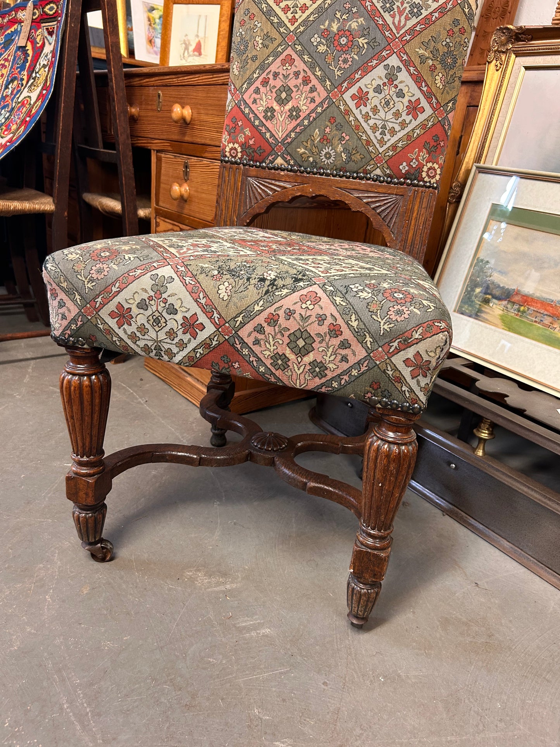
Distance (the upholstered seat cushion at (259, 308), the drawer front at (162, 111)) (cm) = 90.6
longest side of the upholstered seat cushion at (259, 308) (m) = 0.533
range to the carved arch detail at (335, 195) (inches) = 48.5
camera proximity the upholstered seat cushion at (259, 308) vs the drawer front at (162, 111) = upholstered seat cushion
